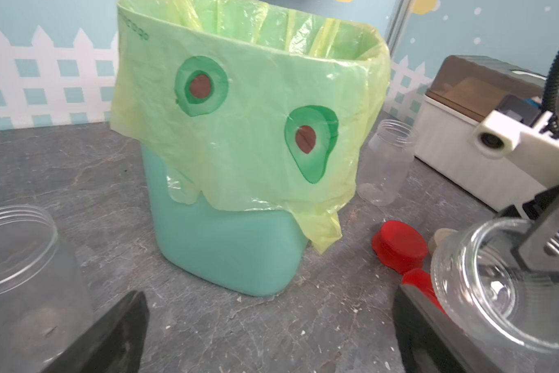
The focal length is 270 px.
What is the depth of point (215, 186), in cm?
20.5
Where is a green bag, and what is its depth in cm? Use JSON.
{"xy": [251, 91], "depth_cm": 17.5}
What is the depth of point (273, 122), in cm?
18.4
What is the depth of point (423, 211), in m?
0.490
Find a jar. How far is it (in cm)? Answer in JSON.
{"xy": [387, 154], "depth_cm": 43.6}
